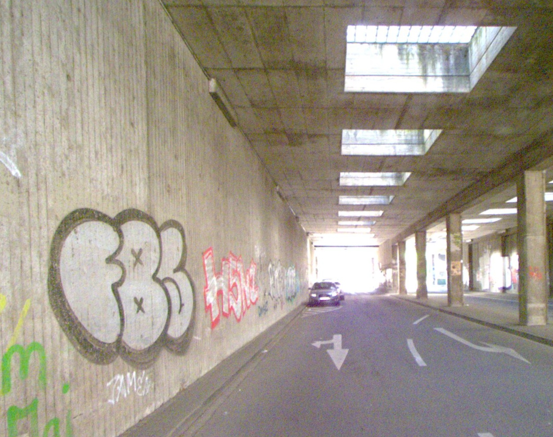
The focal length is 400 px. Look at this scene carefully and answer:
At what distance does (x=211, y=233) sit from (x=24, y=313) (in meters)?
4.25

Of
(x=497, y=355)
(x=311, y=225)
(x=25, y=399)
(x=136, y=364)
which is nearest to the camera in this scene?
(x=25, y=399)

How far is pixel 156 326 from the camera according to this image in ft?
15.7

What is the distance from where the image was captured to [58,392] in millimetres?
3188

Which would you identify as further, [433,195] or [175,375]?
[433,195]

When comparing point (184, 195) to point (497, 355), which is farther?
point (497, 355)

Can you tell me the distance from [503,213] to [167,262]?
21094 millimetres

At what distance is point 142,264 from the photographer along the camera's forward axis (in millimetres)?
4680

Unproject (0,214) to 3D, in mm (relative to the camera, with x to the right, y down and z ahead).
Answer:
(-1724, 9, 2914)

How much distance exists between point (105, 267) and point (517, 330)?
32.3 feet

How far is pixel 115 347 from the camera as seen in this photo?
13.0 ft

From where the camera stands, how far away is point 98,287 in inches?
152

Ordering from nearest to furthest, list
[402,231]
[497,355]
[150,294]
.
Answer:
[150,294] → [497,355] → [402,231]

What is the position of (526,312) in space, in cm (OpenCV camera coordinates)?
(653, 241, 936)

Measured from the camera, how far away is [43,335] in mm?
3113

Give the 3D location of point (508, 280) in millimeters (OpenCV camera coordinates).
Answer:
(18063, 4714, 28464)

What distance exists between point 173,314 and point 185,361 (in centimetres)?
74

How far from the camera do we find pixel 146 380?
4.49 meters

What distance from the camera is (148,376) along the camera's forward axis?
453cm

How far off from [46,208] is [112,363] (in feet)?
5.11

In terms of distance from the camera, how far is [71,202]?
11.8 ft

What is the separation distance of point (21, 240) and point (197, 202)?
11.8 ft

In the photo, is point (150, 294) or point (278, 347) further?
point (278, 347)
